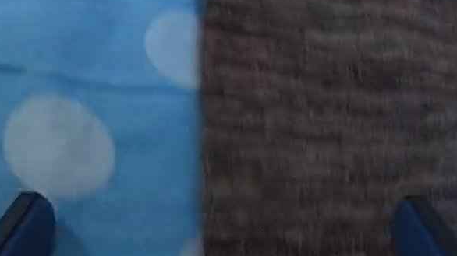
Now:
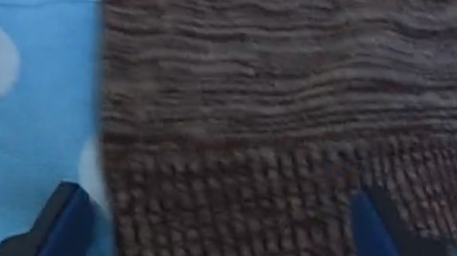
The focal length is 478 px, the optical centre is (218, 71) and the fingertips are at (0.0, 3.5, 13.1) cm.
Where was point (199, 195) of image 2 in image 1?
out of view
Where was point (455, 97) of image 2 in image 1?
out of view
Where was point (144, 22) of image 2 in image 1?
[245, 119]
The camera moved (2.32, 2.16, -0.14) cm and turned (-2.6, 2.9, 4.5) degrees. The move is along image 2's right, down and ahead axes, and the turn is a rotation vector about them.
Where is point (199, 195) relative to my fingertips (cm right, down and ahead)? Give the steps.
Match in image 1: out of view, so can't triangulate
Depth: about 11.6 cm
Right of the camera = (x - centre x) * depth / focal length = (199 - 218) * 11.6 / 478 = -0.5 cm
Down from the camera = (y - centre y) * depth / focal length = (195 - 71) * 11.6 / 478 = 3.0 cm
Offset = (right, down, depth) - fingertips = (-0.5, 3.0, 11.6) - (0.0, 3.5, 13.1) = (-0.5, -0.5, -1.5) cm
Between the fingers? yes
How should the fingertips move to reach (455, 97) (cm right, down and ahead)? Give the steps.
Match in image 1: out of view, so can't triangulate
Depth: about 15.2 cm
Right of the camera: about 8.3 cm
Down from the camera: about 0.9 cm
Offset = (right, down, depth) - fingertips = (8.3, 0.9, 15.2) - (0.0, 3.5, 13.1) = (8.3, -2.6, 2.1) cm
Between the fingers? no
